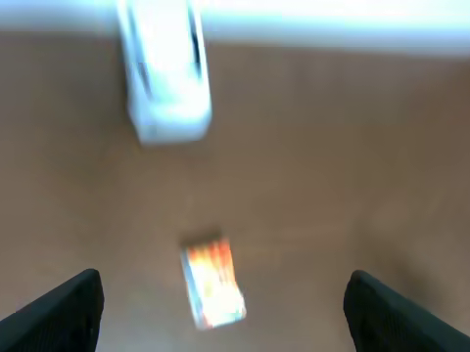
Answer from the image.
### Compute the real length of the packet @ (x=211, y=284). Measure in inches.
about 4.0 inches

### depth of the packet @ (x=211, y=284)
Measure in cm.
about 32.1 centimeters

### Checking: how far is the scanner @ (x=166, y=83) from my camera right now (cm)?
about 32.8 centimeters

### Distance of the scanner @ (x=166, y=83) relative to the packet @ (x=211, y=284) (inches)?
about 8.3 inches

